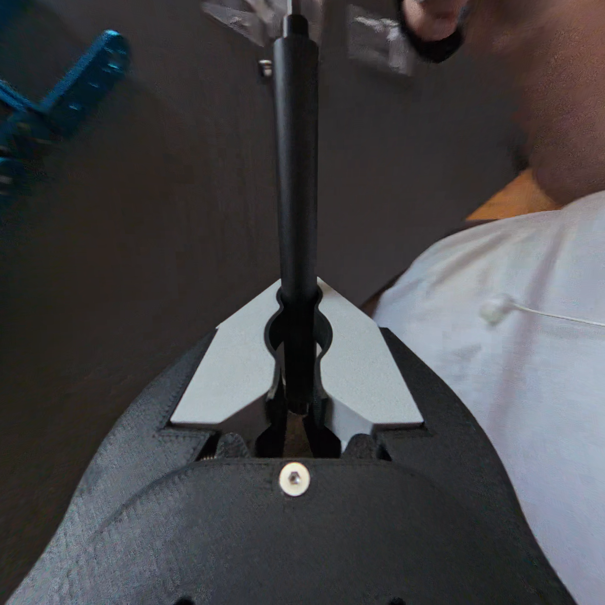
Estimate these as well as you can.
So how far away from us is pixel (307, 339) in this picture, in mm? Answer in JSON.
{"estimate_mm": 117}
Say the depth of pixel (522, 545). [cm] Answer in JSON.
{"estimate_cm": 4.5}
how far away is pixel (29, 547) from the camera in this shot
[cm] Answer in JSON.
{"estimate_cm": 15.1}
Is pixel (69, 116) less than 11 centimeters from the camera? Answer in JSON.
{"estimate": false}
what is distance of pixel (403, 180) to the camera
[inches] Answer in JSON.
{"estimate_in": 9.0}
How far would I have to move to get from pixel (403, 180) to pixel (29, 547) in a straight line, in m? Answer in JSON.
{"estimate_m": 0.368}
